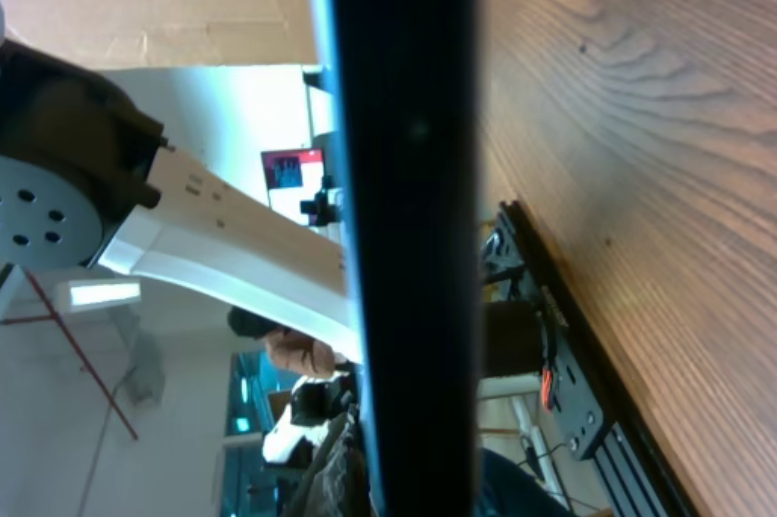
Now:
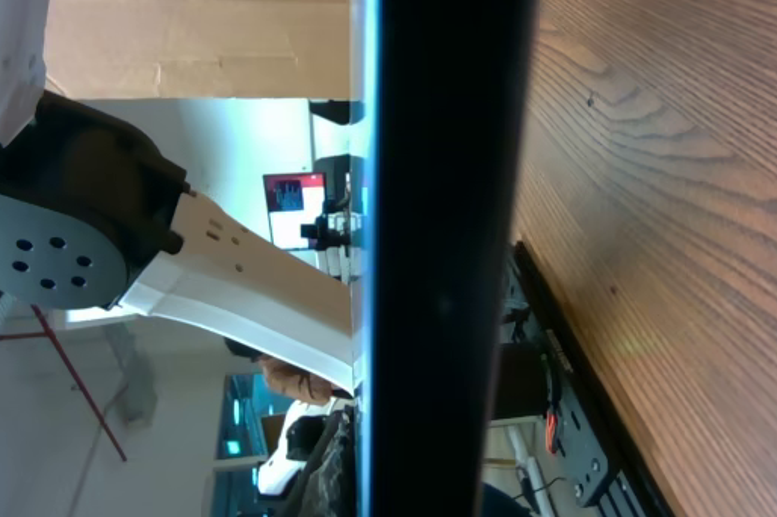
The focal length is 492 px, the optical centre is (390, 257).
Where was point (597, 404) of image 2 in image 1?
[593, 359]
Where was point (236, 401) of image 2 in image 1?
[243, 379]
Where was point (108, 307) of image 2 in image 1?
[88, 266]
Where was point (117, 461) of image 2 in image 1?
[128, 440]
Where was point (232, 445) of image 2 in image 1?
[241, 422]
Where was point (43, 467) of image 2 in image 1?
[56, 447]
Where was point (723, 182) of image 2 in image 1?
[718, 118]
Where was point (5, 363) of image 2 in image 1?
[13, 347]
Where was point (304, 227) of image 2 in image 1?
[304, 203]
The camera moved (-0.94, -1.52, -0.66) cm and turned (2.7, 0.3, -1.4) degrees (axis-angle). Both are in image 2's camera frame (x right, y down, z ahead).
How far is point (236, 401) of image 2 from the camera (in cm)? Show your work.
In image 1: (243, 379)
Lens distortion: small
Corrected for the turn = (243, 379) rotated by (-2.7, -0.3, 1.4) degrees = (235, 400)
Shift in x = 235 − 236 = -1 px, too small to triangulate
Depth by eye ≈ 466.9 cm
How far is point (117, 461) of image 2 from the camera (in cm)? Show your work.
In image 1: (128, 440)
Lens distortion: small
Corrected for the turn = (128, 440) rotated by (-2.7, -0.3, 1.4) degrees = (115, 461)
Shift in x = 115 − 117 = -2 px, too small to triangulate
Depth by eye ≈ 420.4 cm
